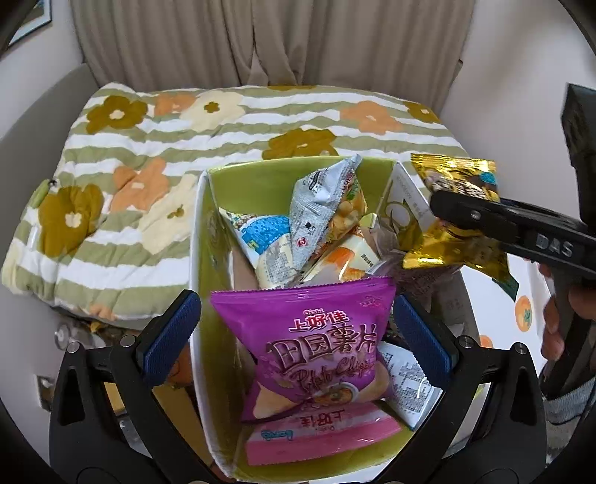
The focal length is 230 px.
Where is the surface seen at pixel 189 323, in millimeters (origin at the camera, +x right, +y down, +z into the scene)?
(-51, 44, 93)

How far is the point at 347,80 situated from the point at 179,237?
1102 mm

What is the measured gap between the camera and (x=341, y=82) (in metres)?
1.01

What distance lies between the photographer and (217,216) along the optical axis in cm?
26.1

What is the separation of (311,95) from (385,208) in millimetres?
852

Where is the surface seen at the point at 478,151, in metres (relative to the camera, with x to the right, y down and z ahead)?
(0.966, -0.425, 0.898)

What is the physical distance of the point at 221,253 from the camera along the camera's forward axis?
26.3 cm

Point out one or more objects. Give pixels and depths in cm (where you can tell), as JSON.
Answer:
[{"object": "pink packet", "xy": [320, 436]}, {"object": "purple potato chip bag", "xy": [317, 346], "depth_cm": 14.1}, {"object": "green-lined white box", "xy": [203, 223], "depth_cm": 21.1}]

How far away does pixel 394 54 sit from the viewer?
0.90m

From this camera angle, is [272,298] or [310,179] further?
[310,179]

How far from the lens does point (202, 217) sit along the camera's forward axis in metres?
0.21

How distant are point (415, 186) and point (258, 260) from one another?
203mm

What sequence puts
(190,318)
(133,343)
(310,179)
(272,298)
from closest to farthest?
(133,343)
(190,318)
(272,298)
(310,179)

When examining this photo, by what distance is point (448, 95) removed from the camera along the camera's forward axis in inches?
39.74

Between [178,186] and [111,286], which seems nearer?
[111,286]

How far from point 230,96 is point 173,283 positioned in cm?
81.8

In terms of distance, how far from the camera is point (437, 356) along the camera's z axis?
0.208 ft

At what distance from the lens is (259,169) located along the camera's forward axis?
24.8 cm
